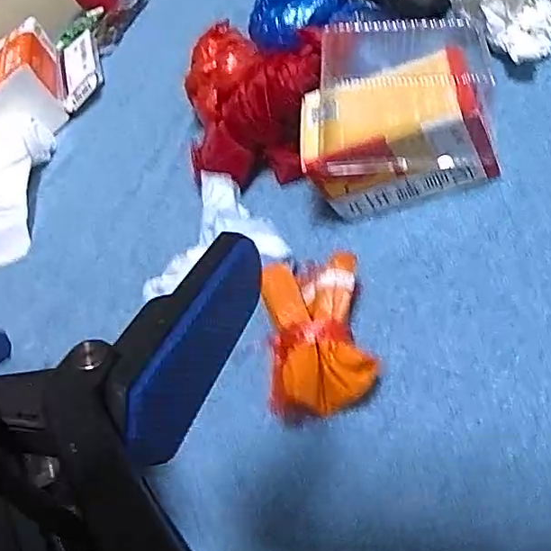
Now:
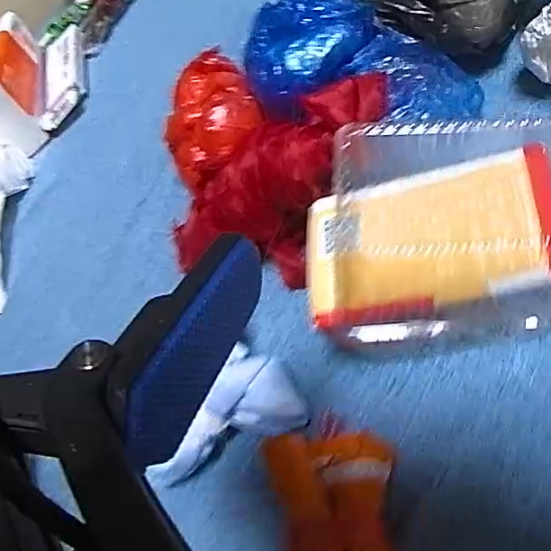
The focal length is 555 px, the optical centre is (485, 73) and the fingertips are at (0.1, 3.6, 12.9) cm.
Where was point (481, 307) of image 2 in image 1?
[417, 144]
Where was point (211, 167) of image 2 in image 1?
[226, 92]
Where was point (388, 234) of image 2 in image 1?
[356, 110]
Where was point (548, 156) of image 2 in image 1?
[461, 51]
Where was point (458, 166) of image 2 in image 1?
[403, 67]
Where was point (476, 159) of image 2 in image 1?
[414, 59]
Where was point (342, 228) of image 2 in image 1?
[324, 109]
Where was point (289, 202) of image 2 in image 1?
[286, 108]
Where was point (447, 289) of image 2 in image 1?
[395, 133]
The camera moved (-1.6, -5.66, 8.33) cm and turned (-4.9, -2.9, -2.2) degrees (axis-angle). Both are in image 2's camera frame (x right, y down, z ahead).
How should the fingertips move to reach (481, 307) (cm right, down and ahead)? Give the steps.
In image 1: (417, 144)
Lens distortion: noticeable, but triangulation still works here
Without the rotation = (417, 144) rotated by (4.9, 2.9, 2.2) degrees = (444, 94)
Shift in y = 94 - 307 = -213 px
Pixels from centre = 94 - 73 = 21 px
Depth = (focal length * move down - pixels from centre * move ahead) / shift = (555 * (-5.66) - 21 * 8.33) / (-213) = (-3141.3 - 174.93) / (-213) = -3316.23 / (-213) = 15.6 cm
Right of the camera: about -0.1 cm
Down from the camera: about 7.0 cm
From the fingertips = (right, down, depth) - fingertips = (-0.1, 7.0, 15.6) - (0.1, 3.6, 12.9) = (-0.2, 3.4, 2.7) cm
Would closing now pinch that exact spot? no
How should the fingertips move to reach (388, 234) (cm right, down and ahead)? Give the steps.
In image 1: (356, 110)
Lens distortion: small
Without the rotation = (356, 110) rotated by (4.9, 2.9, 2.2) degrees = (385, 58)
Shift in y = 58 - 234 = -176 px
Pixels from centre = 58 - 73 = -15 px
Depth = (focal length * move down - pixels from centre * move ahead) / shift = (555 * (-5.66) - (-15) * 8.33) / (-176) = (-3141.3 - (-124.95)) / (-176) = -3016.35 / (-176) = 17.1 cm
Right of the camera: about -3.1 cm
Down from the camera: about 5.2 cm
From the fingertips = (right, down, depth) - fingertips = (-3.1, 5.2, 17.1) - (0.1, 3.6, 12.9) = (-3.2, 1.6, 4.2) cm
Would closing now pinch that exact spot? no
